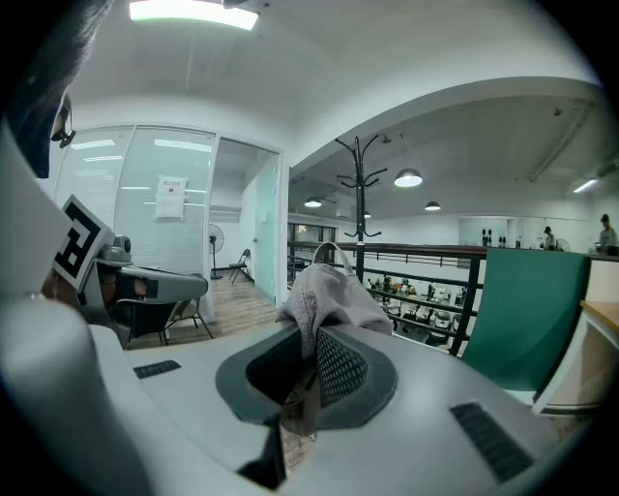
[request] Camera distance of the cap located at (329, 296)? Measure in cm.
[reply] ~9.9 cm
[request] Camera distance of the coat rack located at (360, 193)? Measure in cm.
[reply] ~89.9 cm
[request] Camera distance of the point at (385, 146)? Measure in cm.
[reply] ~269.0 cm
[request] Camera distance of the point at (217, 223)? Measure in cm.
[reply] ~401.5 cm
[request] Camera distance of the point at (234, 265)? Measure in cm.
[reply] ~332.6 cm
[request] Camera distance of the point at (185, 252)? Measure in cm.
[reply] ~136.5 cm
